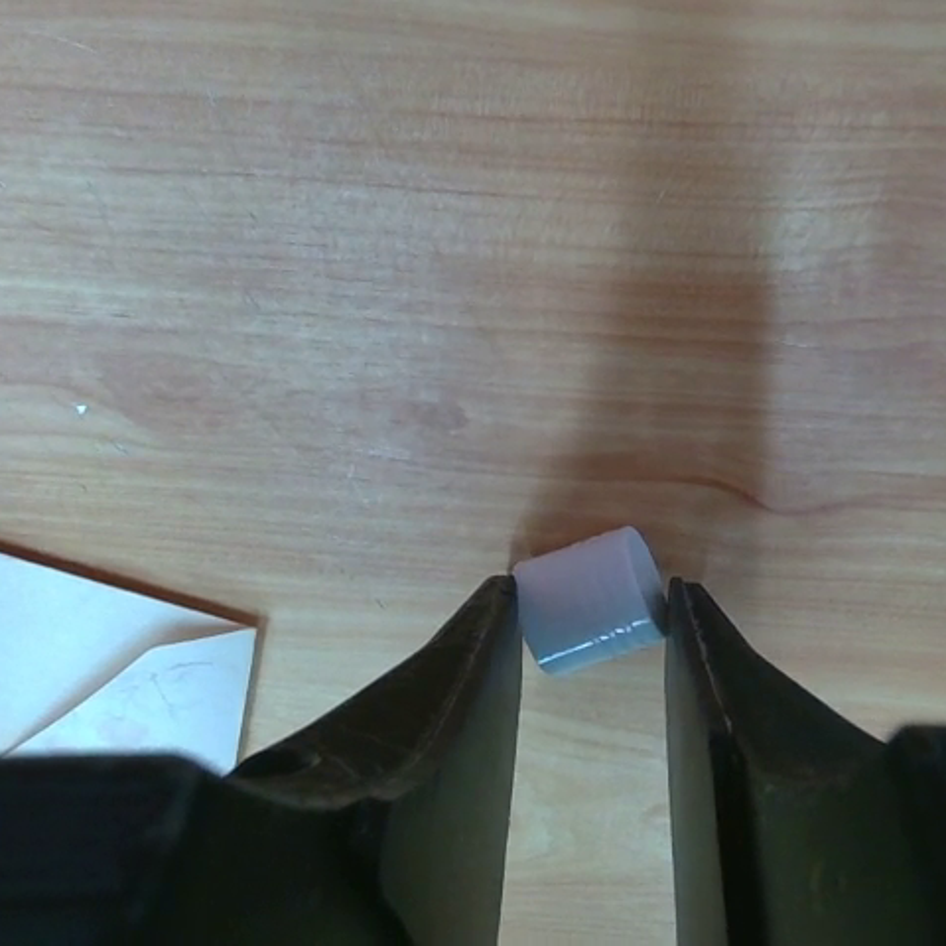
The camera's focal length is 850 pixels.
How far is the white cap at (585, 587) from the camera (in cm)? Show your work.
Physical size ≈ 2.0 cm
Opposite edges: (572, 546), (608, 656)
Size in the image = sqrt((608 - 572)^2 + (656 - 546)^2) = 116 px
Distance = focal length * physical size / size in the image = 850 * 2.0 / 116 = 14.7 cm
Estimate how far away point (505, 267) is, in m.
0.131
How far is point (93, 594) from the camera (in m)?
0.158
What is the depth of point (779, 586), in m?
0.152
